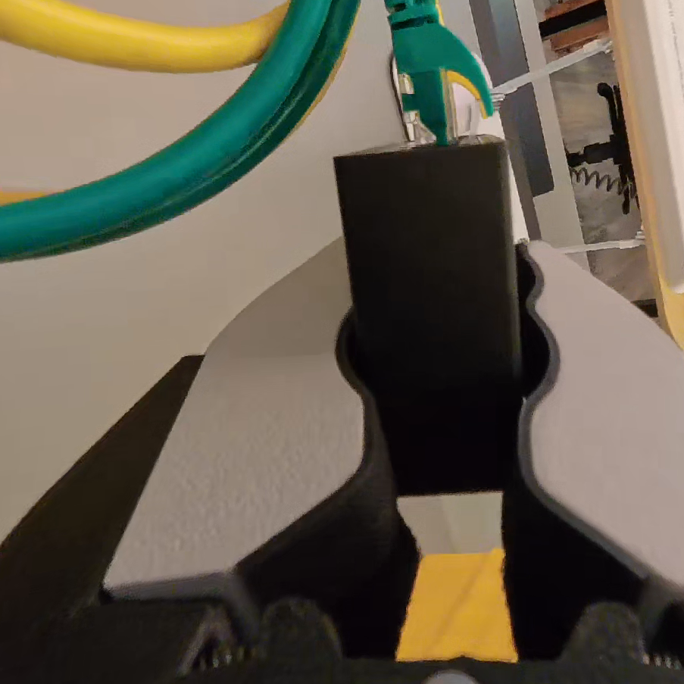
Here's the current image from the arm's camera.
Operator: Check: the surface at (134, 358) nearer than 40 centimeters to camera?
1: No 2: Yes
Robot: 2
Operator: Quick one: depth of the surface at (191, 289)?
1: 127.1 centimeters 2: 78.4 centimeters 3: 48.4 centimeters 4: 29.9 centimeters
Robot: 4
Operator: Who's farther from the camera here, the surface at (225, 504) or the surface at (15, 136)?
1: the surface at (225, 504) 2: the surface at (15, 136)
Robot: 2
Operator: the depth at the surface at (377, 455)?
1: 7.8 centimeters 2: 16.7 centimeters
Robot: 1
